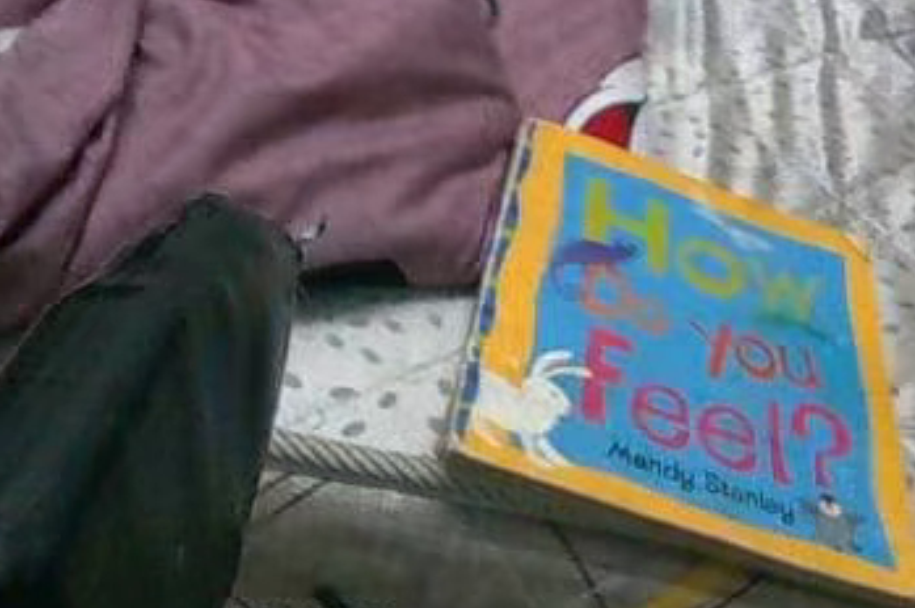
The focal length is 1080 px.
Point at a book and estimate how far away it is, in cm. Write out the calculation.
Pixel: (677, 349)
Edges: (485, 283), (895, 428)
Apparent size = √((895 - 485)² + (428 - 283)²) = 435 px
True size ≈ 16.5 cm
Depth = focal length · true size / apparent size = 1080 · 16.5 / 435 = 41.0 cm
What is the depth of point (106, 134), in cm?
34.3
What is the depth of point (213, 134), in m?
0.356
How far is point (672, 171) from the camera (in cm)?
47.7
